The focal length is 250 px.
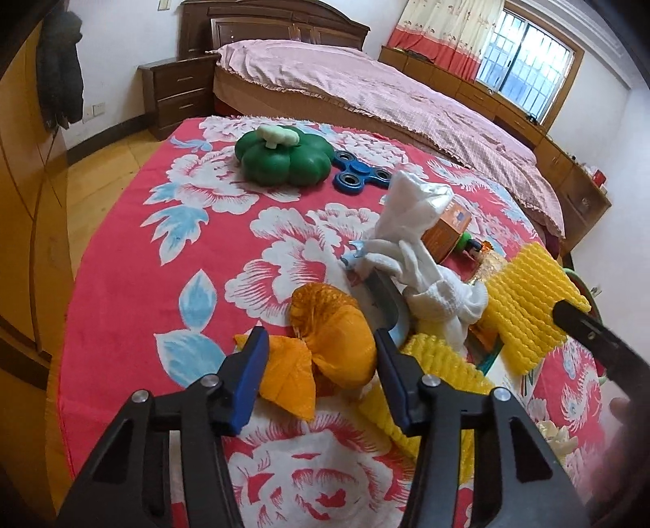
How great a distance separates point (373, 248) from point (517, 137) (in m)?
3.165

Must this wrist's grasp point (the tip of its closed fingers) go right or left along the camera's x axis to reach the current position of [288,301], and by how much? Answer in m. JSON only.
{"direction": "left", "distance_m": 0.020}

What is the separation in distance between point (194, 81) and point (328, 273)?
160.2 centimetres

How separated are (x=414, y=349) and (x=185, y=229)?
165 mm

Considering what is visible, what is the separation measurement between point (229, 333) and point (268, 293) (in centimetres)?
3.4

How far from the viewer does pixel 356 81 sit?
87.4 centimetres

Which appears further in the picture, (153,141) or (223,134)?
(153,141)

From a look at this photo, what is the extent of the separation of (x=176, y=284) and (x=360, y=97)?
37.90 inches

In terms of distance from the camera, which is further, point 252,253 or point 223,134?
point 223,134

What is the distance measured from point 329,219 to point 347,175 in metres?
0.065

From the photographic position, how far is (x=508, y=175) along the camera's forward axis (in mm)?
613

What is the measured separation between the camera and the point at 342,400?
0.117 meters

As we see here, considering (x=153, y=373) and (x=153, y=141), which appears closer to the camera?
(x=153, y=373)

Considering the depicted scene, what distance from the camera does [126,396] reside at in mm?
87

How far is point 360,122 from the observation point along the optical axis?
30.65 inches

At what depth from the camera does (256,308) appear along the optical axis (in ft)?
0.450

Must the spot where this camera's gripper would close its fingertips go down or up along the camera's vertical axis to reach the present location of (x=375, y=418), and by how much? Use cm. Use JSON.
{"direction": "down", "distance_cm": 3.7}

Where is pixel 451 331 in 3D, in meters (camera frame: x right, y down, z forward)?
(0.070, 0.034, 0.120)

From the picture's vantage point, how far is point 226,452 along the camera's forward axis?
0.088 meters

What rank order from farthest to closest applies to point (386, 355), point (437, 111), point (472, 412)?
point (437, 111) > point (386, 355) > point (472, 412)

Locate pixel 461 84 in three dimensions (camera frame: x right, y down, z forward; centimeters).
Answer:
(163.3, -216.8, 198.0)

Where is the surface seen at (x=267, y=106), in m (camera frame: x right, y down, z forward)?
(-0.265, -0.784, 1.002)

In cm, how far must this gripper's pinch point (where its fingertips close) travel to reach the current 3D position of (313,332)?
1.1

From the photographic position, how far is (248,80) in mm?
953

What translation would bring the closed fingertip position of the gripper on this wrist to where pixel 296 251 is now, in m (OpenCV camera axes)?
(-0.017, -0.047, 0.037)

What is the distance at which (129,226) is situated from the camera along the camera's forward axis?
148mm

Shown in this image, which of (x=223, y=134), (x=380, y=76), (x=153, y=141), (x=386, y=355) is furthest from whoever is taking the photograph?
(x=380, y=76)
